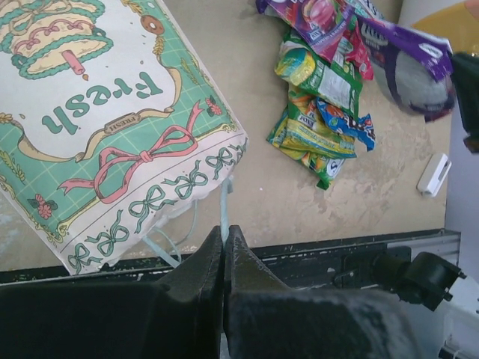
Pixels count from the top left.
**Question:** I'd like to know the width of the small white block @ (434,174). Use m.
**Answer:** It's about 0.047m across.

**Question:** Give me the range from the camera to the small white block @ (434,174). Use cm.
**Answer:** Approximately 64.2cm.

